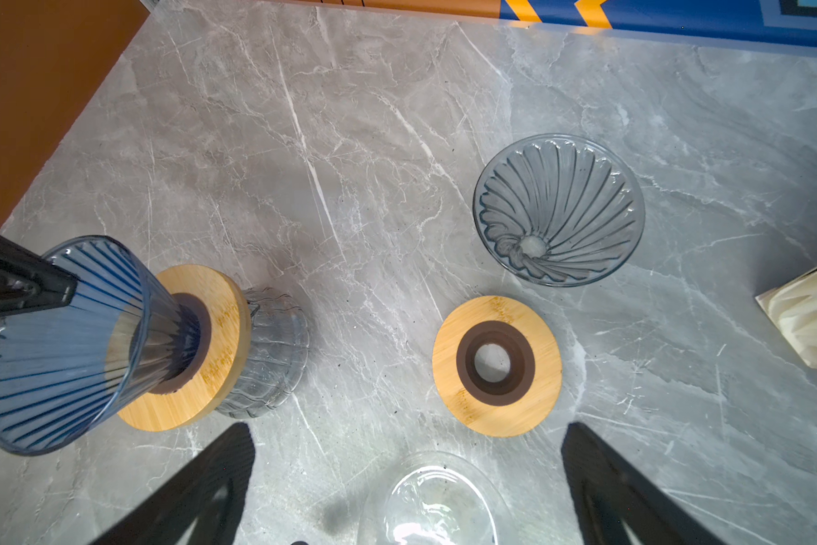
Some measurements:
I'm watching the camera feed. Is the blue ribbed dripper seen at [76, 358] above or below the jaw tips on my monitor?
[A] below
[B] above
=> [B]
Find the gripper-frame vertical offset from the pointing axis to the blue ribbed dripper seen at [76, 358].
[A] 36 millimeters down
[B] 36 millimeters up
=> [A]
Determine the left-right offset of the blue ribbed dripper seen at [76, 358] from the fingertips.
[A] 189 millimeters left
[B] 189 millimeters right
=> [A]
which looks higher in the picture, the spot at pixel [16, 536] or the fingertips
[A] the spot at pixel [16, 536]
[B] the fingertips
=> [B]
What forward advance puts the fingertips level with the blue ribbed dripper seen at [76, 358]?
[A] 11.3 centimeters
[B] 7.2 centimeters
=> [B]
